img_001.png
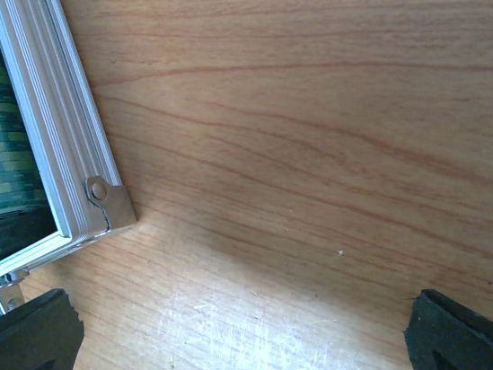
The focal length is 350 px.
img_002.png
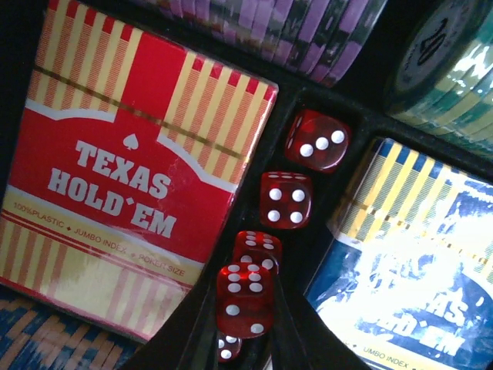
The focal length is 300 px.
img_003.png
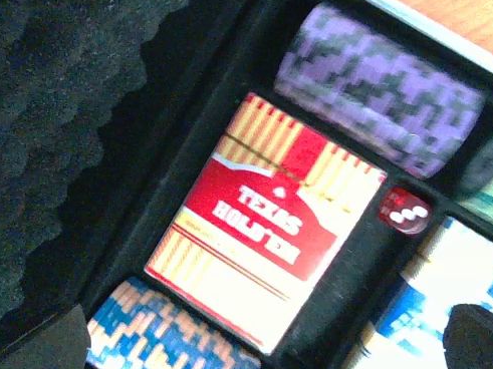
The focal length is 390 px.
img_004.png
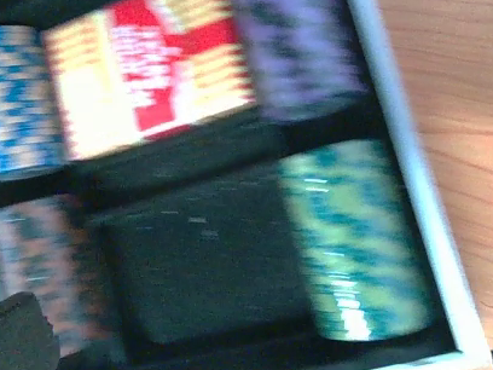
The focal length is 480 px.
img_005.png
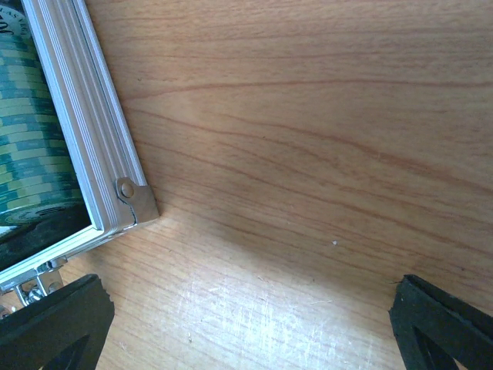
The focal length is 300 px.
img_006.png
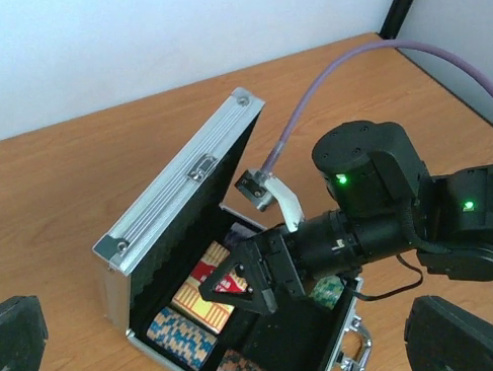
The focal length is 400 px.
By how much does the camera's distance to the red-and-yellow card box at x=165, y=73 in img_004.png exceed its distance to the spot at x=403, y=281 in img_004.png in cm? 4.0cm
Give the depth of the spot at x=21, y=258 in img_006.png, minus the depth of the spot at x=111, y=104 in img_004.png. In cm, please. 28.0cm
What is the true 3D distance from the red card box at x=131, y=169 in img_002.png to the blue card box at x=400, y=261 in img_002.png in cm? 8.3cm
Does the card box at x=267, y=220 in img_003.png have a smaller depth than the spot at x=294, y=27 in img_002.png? no
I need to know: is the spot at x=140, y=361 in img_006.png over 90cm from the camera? no
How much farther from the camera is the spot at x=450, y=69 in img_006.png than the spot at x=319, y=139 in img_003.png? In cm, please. 70.5cm
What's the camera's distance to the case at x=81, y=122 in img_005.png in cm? 10.8cm
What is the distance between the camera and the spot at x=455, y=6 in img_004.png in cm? 19.4cm
